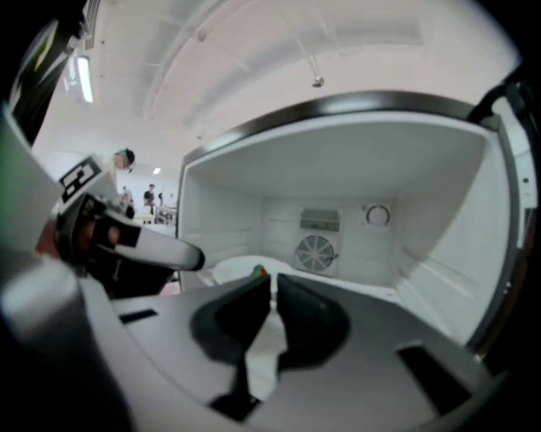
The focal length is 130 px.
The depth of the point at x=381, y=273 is 7.7 in.
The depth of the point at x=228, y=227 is 10.9 in.
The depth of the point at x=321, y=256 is 10.1 in.
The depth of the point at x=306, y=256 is 10.8 in.
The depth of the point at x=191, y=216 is 8.2 in.
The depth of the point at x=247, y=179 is 8.5 in.
